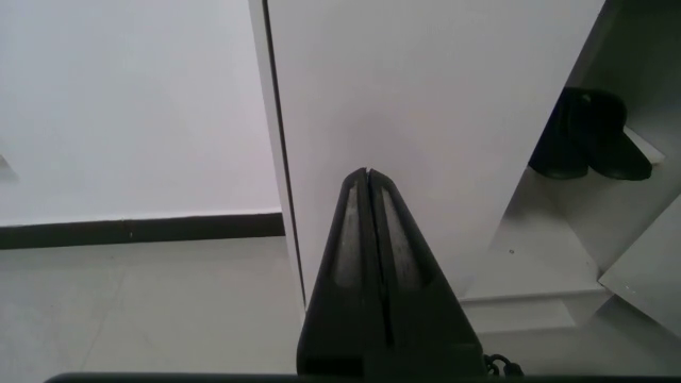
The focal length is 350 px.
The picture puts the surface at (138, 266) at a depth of 67.6 centimetres.
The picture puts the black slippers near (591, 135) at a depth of 42.1 centimetres.
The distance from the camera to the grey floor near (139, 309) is 61.6 centimetres.
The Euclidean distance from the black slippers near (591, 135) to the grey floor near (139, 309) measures 73.7 centimetres.
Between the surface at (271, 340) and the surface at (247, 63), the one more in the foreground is the surface at (247, 63).
